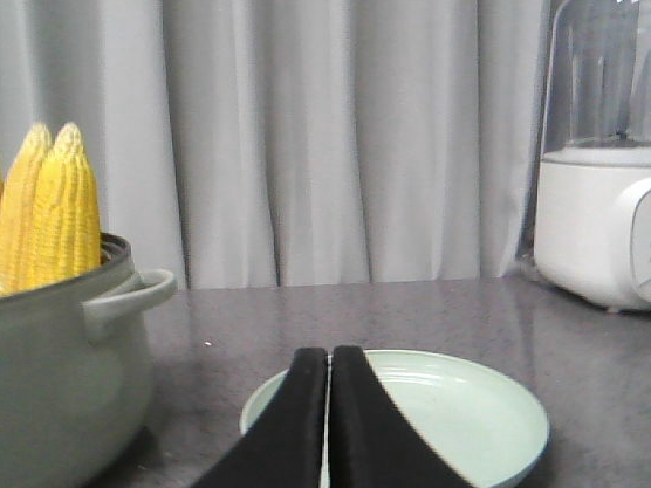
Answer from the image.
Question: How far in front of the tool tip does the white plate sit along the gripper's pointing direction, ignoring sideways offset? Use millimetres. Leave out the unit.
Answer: 237

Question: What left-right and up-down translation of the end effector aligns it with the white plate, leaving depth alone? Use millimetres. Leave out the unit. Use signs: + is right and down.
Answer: (104, 189)

